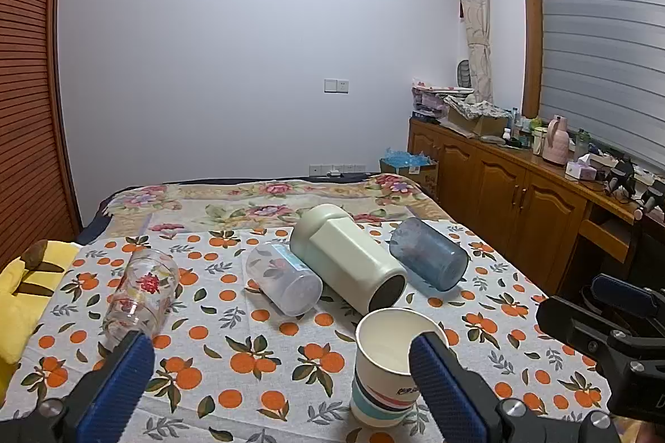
> how wide the cream tumbler is?
roughly 7.5 centimetres
> How wide does the hand have to open to take the frosted plastic cup at pixel (283, 277)?
roughly 5.3 centimetres
> How long would the cream tumbler be if I held it up to a ruler?
roughly 15.1 centimetres
> I need the actual distance from the yellow plush toy at pixel (5, 300) to the frosted plastic cup at pixel (283, 277), not the on-screen one.
roughly 49.5 centimetres
> What's the real length of the frosted plastic cup at pixel (283, 277), longest dimension?
roughly 9.4 centimetres
> Measure the straight-line distance from the cream tumbler at pixel (345, 258) to the blue-grey cup at pixel (427, 252).
roughly 12.8 centimetres
> between the orange-print tablecloth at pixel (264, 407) and the cream tumbler which is further from camera
the cream tumbler
